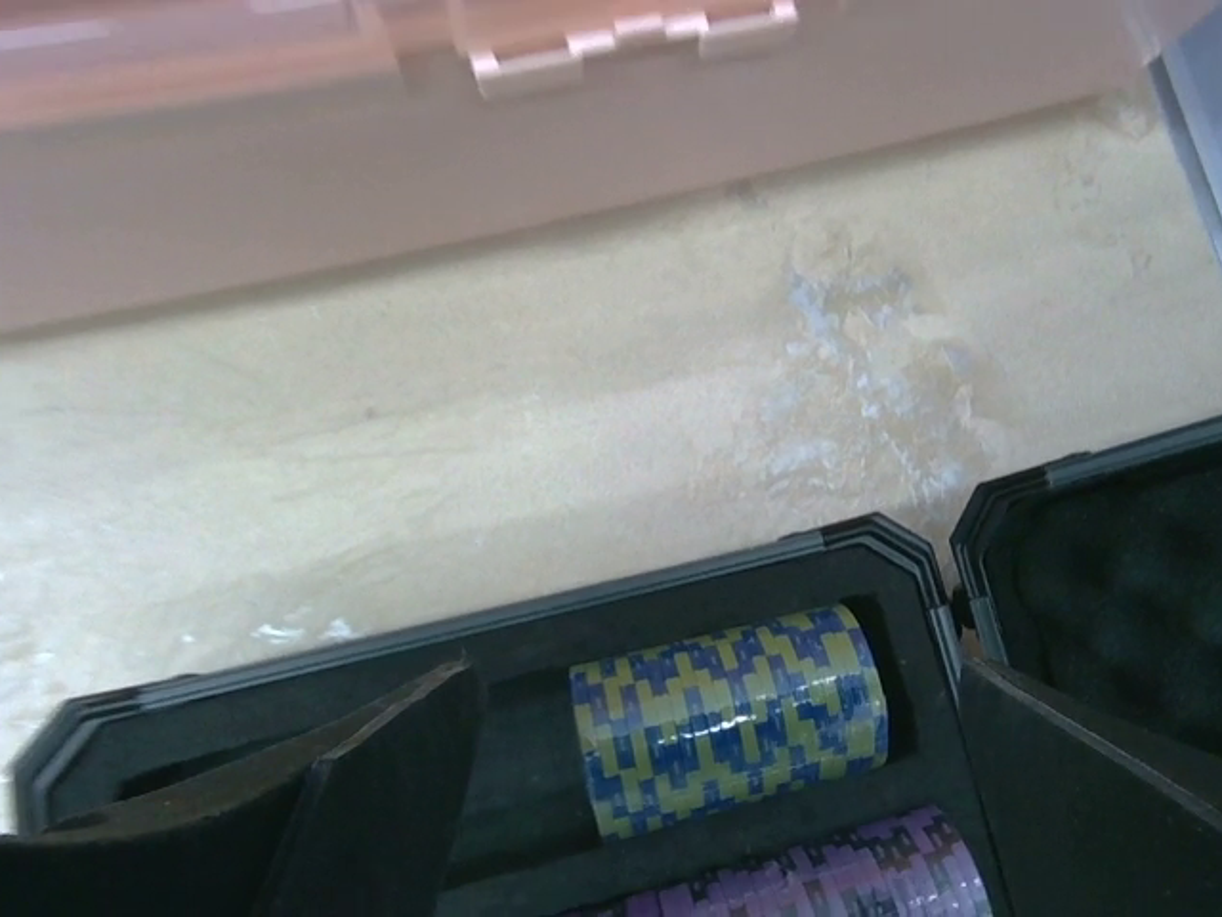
is the blue-yellow chip roll at x=728, y=717 over 2 inches wide
Reply YES or NO. NO
What is the Euclidean distance between the black foam-lined case at x=1211, y=707 and the blue-yellow chip roll at x=728, y=717? 4 inches
